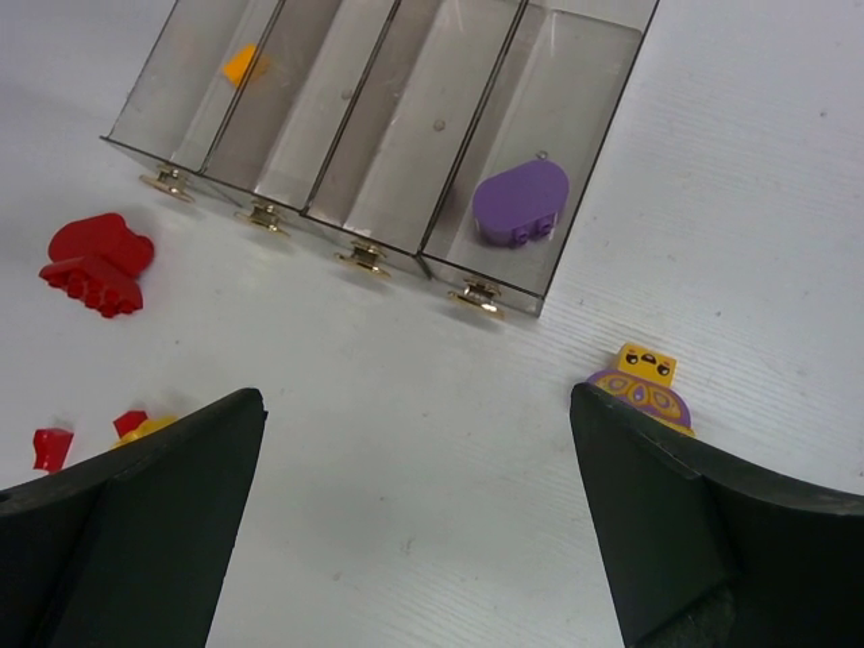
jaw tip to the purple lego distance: 22.4 centimetres.
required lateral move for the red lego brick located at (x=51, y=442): Left.
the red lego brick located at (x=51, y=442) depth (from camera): 39.1 centimetres.
